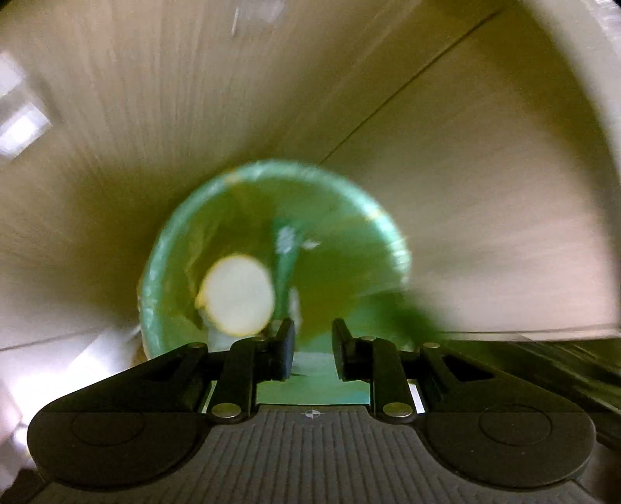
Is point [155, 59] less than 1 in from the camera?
no
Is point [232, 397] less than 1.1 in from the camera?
no
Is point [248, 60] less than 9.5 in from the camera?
yes
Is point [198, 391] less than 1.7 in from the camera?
no
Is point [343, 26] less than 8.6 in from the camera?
yes
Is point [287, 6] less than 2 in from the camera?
no
